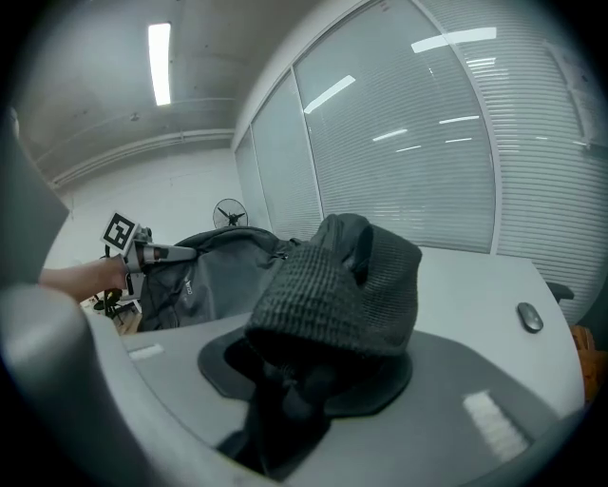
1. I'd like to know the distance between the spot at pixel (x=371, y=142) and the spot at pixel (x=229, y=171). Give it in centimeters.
291.1
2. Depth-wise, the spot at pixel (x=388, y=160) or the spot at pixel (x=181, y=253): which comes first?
spot at pixel (x=181, y=253)
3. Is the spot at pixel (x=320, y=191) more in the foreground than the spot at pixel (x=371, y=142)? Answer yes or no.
no
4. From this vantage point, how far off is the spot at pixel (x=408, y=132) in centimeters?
51.4
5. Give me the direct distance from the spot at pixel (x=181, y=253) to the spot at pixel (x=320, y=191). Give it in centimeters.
102.8
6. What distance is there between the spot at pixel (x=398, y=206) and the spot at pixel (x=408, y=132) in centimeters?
38.5
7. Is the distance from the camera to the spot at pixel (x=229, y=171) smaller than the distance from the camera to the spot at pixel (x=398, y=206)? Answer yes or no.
no
